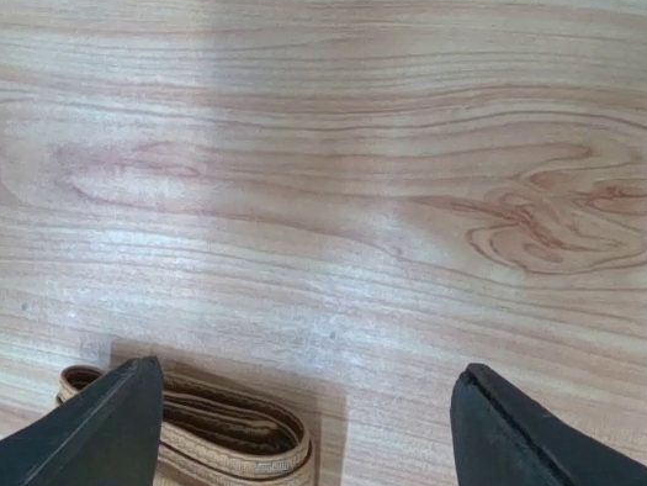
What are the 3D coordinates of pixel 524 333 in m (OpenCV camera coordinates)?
(0.053, 0.024, 0.211)

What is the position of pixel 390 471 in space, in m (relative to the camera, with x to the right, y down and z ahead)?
(0.020, 0.068, 0.234)

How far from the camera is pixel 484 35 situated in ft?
0.65

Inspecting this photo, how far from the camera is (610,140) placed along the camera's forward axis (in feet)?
0.63

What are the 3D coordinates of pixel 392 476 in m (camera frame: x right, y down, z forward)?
(0.021, 0.070, 0.234)

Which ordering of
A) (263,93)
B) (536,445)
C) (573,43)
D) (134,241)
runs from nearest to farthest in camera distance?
(536,445), (573,43), (263,93), (134,241)

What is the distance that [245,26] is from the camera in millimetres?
217

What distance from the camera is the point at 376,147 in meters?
0.21

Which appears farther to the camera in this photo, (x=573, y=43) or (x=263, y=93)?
(x=263, y=93)

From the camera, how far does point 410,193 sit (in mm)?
212

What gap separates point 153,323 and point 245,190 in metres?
0.06

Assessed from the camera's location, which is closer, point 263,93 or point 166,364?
point 263,93

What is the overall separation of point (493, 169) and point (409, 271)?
36mm

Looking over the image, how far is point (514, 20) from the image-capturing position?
19.4 cm

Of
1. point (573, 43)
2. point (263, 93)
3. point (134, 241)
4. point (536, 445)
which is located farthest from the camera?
point (134, 241)

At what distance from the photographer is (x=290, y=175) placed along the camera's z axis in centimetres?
22.2

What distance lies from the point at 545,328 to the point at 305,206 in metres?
0.07

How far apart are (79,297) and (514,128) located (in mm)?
146

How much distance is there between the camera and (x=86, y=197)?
0.808 ft

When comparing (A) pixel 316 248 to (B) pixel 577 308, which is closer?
(B) pixel 577 308

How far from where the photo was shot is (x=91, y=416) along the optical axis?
0.365ft

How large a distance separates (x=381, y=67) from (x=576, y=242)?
0.07 meters
